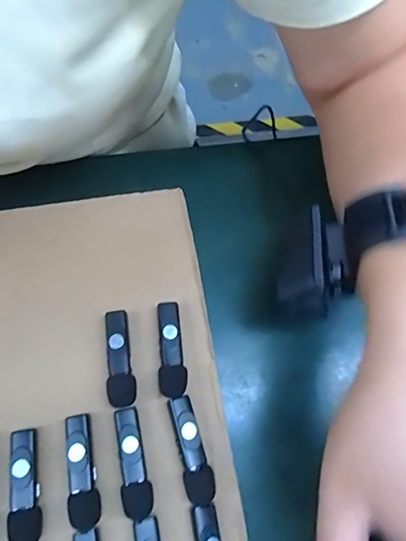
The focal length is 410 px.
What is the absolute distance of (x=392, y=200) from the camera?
213 mm

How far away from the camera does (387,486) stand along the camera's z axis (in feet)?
0.502

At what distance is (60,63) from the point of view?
207 millimetres

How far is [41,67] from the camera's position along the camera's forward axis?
0.681 ft

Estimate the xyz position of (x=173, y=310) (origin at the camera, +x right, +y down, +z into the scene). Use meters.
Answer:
(-0.021, 0.029, 0.294)

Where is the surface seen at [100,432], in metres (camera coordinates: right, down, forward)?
(-0.069, 0.110, 0.275)

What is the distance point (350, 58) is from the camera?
24.0cm

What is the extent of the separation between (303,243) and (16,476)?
0.750 ft

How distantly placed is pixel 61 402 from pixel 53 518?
0.070 m

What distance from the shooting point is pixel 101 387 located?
0.286 metres

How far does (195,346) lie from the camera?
0.979 ft

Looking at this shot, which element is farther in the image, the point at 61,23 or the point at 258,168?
the point at 258,168

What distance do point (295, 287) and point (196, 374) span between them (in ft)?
0.339

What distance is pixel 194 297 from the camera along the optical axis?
0.309 meters

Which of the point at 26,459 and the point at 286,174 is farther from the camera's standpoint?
the point at 286,174

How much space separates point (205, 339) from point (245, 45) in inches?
50.39

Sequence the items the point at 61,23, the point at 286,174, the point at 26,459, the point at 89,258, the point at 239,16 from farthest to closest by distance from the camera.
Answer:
the point at 239,16, the point at 286,174, the point at 89,258, the point at 26,459, the point at 61,23

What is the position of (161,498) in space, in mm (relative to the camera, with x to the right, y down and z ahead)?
(-27, 147, 263)

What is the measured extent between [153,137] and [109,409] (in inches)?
10.42

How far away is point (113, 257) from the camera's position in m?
0.319

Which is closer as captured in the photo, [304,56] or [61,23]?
[61,23]

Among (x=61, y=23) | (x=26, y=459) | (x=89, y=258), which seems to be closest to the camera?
(x=61, y=23)

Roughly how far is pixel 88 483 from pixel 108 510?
0.079 feet
